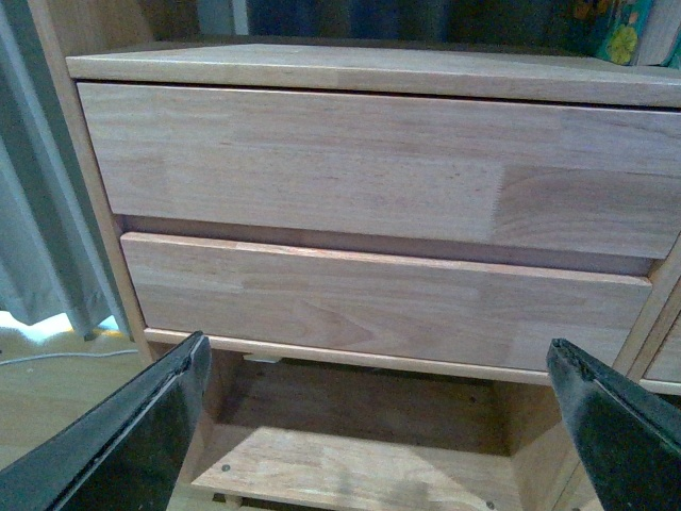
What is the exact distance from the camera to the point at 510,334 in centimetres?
44.7

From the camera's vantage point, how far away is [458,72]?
327mm

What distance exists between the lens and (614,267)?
404 millimetres

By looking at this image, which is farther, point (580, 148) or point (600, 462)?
point (580, 148)

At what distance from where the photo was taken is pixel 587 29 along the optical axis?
48.3 cm

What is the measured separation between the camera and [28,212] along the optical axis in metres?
0.969

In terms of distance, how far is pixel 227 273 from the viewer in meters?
0.451

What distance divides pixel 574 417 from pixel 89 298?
52.70 inches

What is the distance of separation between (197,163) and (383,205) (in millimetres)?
175

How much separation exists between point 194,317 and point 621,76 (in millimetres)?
478

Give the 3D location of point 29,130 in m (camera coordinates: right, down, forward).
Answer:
(-0.674, -0.284, 0.911)

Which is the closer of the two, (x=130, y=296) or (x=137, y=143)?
(x=137, y=143)

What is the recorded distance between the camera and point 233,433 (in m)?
0.793

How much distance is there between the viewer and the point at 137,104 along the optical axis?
36.6 centimetres

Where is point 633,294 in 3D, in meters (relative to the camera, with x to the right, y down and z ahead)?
(0.282, 0.032, 0.404)

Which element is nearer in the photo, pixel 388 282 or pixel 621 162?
pixel 621 162

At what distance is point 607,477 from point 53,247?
1.246 meters

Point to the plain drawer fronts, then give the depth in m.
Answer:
(372, 169), 0.370 m
